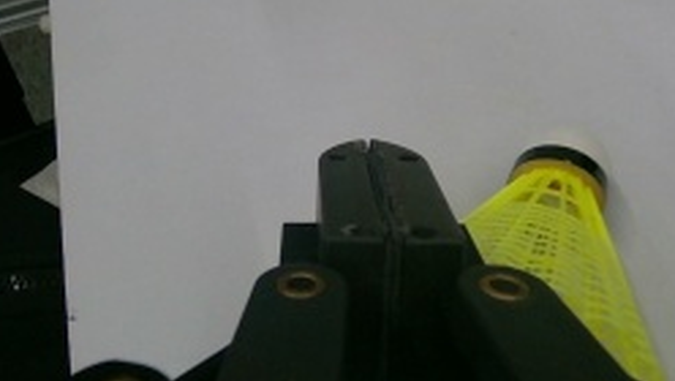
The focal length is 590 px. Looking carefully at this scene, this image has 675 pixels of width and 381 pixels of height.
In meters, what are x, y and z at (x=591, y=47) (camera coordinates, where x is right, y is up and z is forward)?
(0.090, 0.051, 0.210)

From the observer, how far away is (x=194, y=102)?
21.4cm

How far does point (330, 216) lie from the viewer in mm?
82

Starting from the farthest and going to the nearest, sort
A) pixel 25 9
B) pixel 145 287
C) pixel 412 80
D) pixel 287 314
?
1. pixel 25 9
2. pixel 412 80
3. pixel 145 287
4. pixel 287 314

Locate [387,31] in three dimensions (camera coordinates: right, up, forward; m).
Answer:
(0.019, 0.060, 0.221)

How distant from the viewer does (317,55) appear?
0.219m

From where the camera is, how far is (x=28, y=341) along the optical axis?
0.197 metres

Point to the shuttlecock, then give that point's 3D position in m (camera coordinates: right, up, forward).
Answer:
(559, 227), at (0.053, -0.009, 0.147)

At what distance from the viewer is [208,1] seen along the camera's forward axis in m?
0.234

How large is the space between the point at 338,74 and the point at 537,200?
9.0 centimetres

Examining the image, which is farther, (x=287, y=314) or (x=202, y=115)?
(x=202, y=115)

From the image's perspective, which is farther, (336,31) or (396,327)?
(336,31)

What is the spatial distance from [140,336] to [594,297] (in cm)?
12.6

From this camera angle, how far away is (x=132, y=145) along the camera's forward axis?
0.684 feet

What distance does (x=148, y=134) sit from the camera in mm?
210

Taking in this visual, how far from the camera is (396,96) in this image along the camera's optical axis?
0.208 meters

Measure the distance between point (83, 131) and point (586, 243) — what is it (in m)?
0.170

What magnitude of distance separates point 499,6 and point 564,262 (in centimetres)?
12.0
